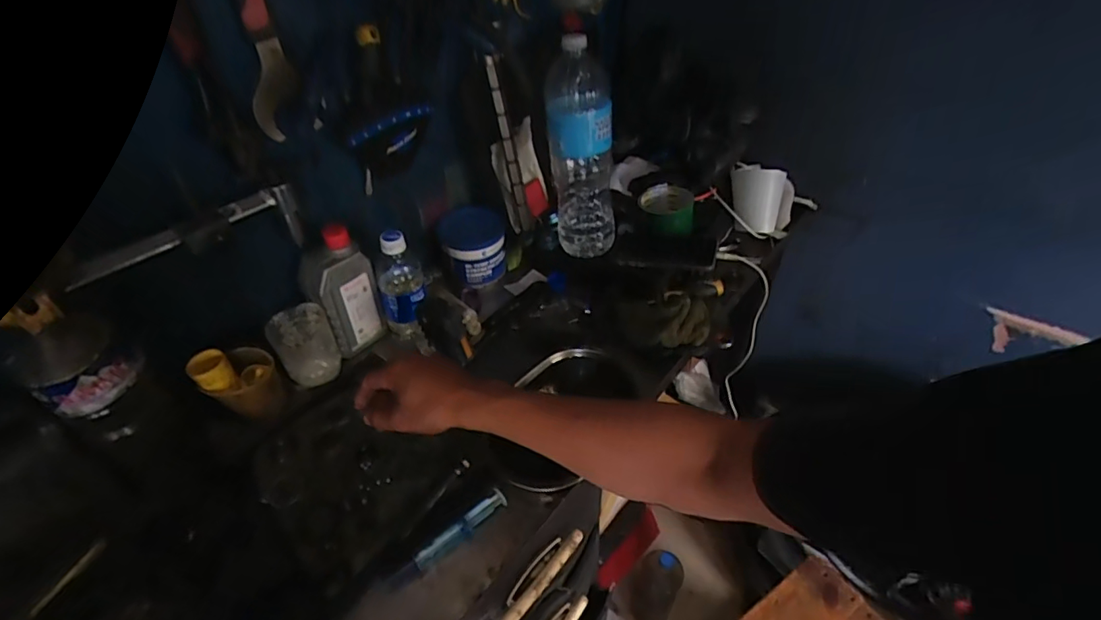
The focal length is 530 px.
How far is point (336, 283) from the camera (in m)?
0.68
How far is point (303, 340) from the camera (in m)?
0.66
